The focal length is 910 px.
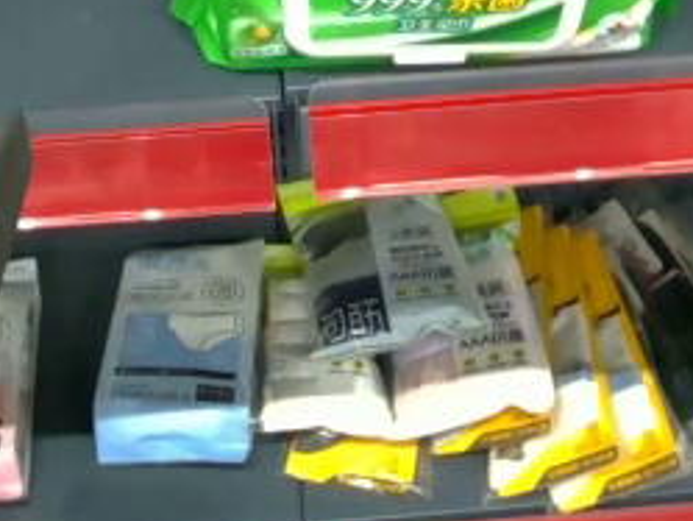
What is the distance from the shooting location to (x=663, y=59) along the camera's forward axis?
31.2 centimetres

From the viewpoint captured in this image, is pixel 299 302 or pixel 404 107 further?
pixel 299 302

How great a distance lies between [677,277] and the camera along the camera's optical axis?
75.4 cm

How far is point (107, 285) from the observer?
0.77 meters

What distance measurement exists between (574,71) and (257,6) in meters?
0.11

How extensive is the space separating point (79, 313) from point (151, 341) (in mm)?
93

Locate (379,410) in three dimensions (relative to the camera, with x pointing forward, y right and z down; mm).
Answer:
(682, 24, 107)

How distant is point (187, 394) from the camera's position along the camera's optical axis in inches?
26.62

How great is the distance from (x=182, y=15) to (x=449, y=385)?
0.39m

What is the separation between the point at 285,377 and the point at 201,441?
7.6 cm

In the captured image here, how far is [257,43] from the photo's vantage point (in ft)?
1.02

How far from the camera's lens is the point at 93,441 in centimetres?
70.4

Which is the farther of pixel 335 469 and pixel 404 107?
pixel 335 469

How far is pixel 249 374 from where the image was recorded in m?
0.69

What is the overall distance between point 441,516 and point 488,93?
0.43 metres

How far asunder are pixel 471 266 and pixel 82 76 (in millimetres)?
435

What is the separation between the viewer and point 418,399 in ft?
2.20

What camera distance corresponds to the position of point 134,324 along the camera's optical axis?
2.337ft

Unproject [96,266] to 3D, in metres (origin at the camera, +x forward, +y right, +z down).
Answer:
(0.782, -0.215, 0.003)

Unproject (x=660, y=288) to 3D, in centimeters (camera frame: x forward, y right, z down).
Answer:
(74.8, 25.2, 2.0)

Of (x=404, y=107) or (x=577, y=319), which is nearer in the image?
(x=404, y=107)
